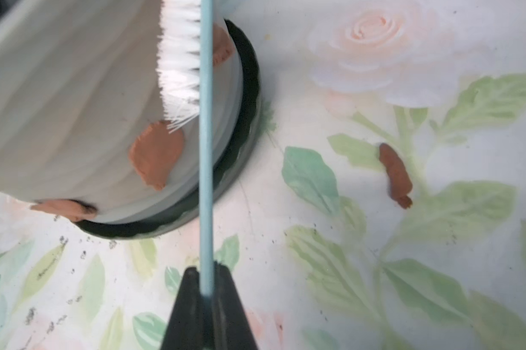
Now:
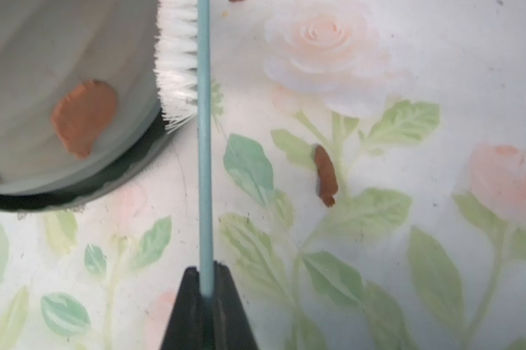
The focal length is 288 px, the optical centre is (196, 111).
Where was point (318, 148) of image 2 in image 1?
[383, 147]
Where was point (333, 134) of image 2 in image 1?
[399, 129]
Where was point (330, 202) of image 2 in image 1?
[406, 203]
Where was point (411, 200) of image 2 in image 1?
[515, 190]
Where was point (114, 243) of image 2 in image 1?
[188, 264]
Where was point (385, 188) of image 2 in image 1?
[476, 179]
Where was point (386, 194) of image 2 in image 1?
[479, 186]
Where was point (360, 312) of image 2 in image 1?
[467, 328]
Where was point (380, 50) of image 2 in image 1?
[442, 30]
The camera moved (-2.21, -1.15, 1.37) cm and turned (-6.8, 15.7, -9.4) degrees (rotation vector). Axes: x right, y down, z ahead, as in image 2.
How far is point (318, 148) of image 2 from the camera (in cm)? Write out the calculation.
Match in image 1: (383, 147)
Lens distortion: small
Without the rotation = (383, 147) rotated by (6.8, -15.7, 9.4) degrees = (280, 131)
Parallax in x = 280 − 318 = -38 px
Pixels from centre = 280 − 196 = 84 px
Depth = (focal length × move right − pixels from centre × move ahead) / parallax = (288 × (-2.21) − 84 × 1.37) / (-38) = (-636.48 − 115.08) / (-38) = -751.56 / (-38) = 19.8 cm
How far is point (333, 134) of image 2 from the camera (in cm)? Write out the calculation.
Match in image 1: (399, 129)
Lens distortion: small
Without the rotation = (399, 129) rotated by (6.8, -15.7, 9.4) degrees = (295, 117)
Parallax in x = 295 − 333 = -38 px
Pixels from centre = 295 − 196 = 99 px
Depth = (focal length × move right − pixels from centre × move ahead) / parallax = (288 × (-2.21) − 99 × 1.37) / (-38) = (-636.48 − 135.63) / (-38) = -772.11 / (-38) = 20.3 cm
